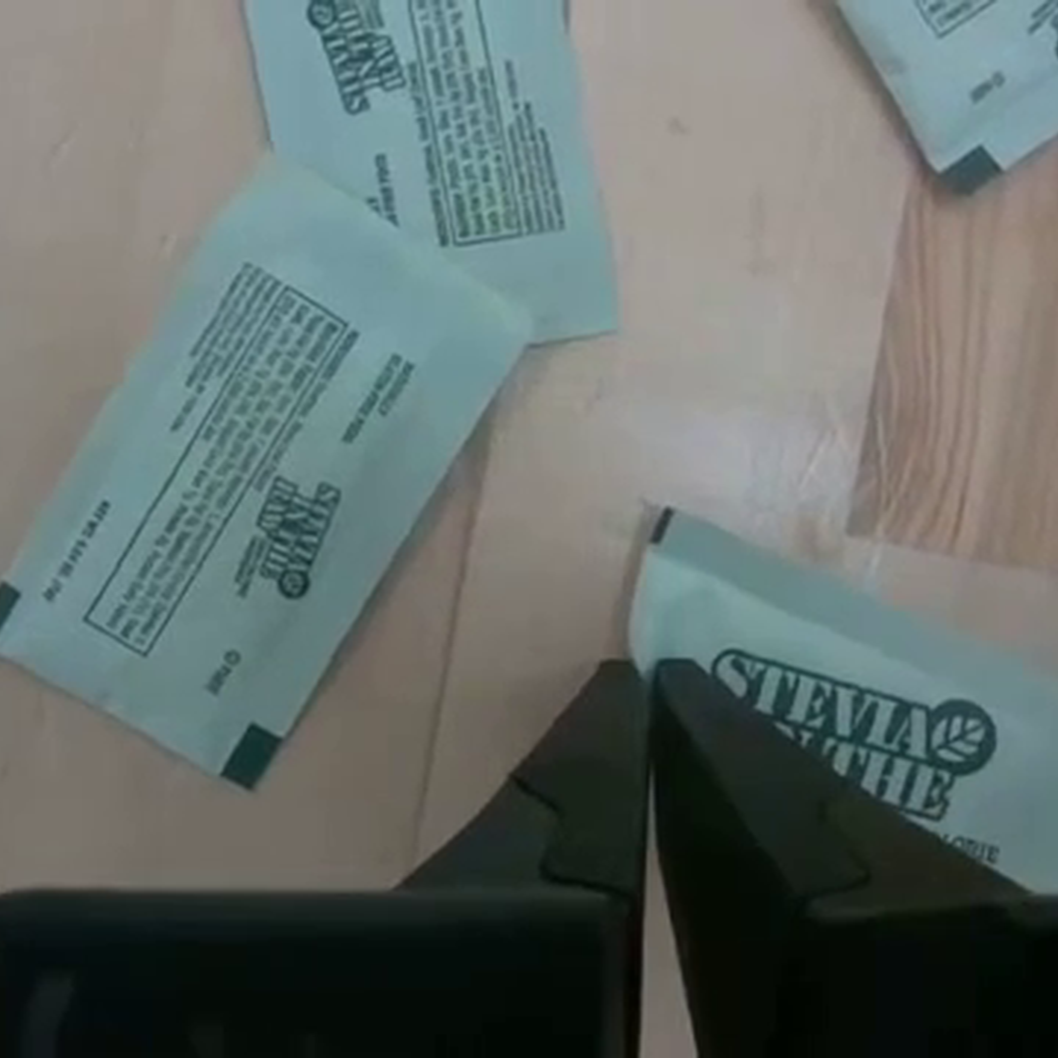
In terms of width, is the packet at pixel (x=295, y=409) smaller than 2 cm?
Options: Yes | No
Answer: No
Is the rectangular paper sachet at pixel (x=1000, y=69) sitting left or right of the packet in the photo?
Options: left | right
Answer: right
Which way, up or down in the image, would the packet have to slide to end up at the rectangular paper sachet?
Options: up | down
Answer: up
